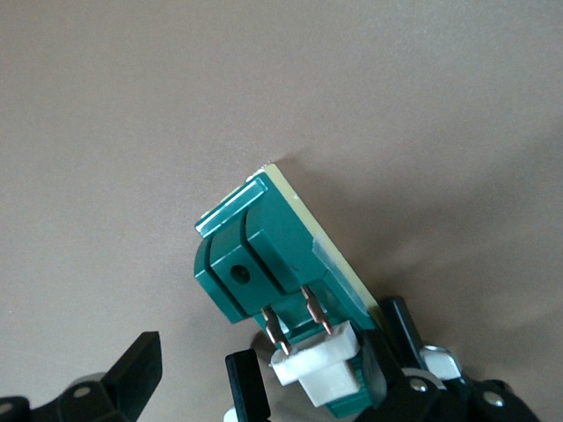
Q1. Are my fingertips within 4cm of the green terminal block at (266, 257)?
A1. No.

